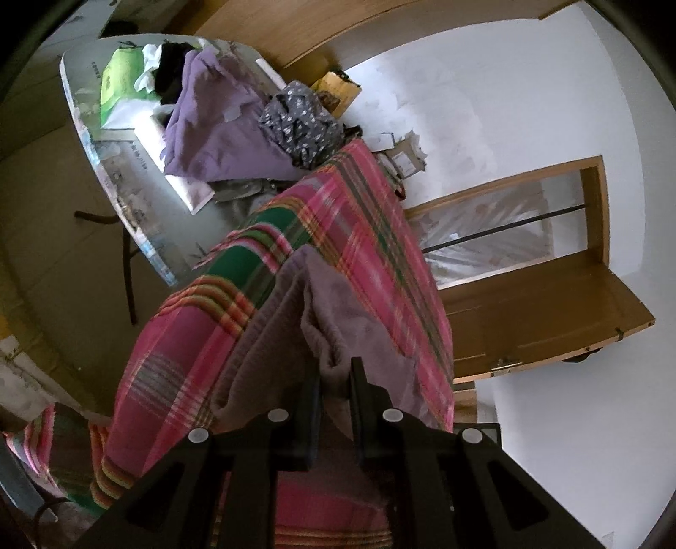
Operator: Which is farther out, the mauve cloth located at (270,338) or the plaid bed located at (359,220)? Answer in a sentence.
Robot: Between the plaid bed located at (359,220) and the mauve cloth located at (270,338), the one that lies farther from the camera is the plaid bed.
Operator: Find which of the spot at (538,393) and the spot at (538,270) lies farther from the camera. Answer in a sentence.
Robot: Between the spot at (538,393) and the spot at (538,270), the one lying at greater depth is the spot at (538,270).
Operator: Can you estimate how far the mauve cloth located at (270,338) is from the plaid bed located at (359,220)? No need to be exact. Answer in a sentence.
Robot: In the real scene, the plaid bed located at (359,220) and the mauve cloth located at (270,338) are separated by 281 millimeters, point to point.
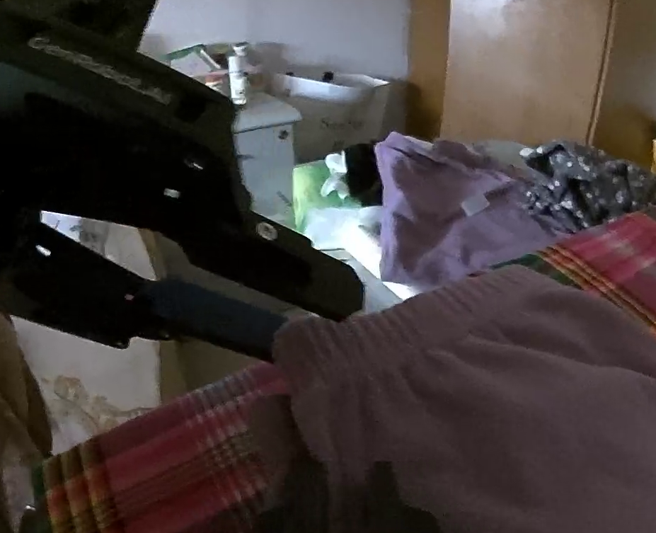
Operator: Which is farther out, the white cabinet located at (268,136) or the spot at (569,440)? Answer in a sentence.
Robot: Between the spot at (569,440) and the white cabinet located at (268,136), the one that lies farther from the camera is the white cabinet located at (268,136).
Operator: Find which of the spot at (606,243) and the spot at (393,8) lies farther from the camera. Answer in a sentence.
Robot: Between the spot at (606,243) and the spot at (393,8), the one lying at greater depth is the spot at (393,8).
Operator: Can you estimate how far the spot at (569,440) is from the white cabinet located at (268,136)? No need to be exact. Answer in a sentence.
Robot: In the real scene, the white cabinet located at (268,136) and the spot at (569,440) are separated by 968 millimeters, point to point.
